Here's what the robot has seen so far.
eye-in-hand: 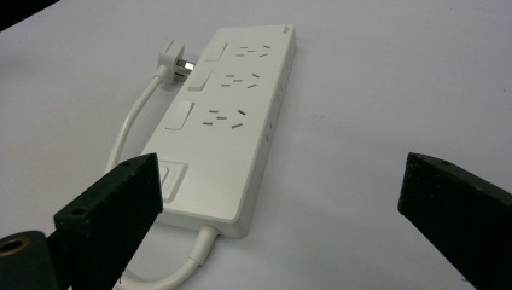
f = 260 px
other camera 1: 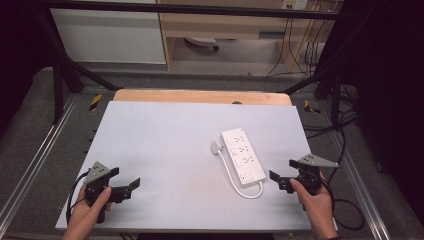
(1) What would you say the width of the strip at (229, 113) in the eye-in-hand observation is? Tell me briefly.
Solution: Edge to edge, the strip at (229, 113) in the eye-in-hand observation spans 0.09 metres.
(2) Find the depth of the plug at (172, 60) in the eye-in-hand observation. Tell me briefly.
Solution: The plug at (172, 60) in the eye-in-hand observation lies at roughly 0.25 metres from the camera.
